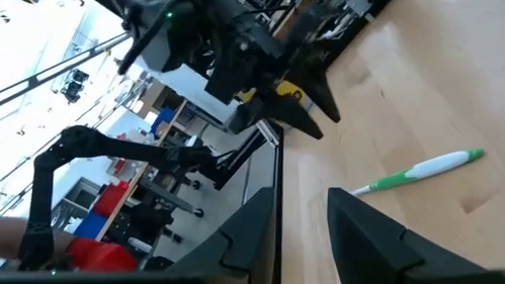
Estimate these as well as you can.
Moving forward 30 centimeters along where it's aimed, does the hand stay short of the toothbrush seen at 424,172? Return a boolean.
False
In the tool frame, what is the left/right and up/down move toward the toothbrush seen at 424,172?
13.1 centimeters right, then 7.6 centimeters down.
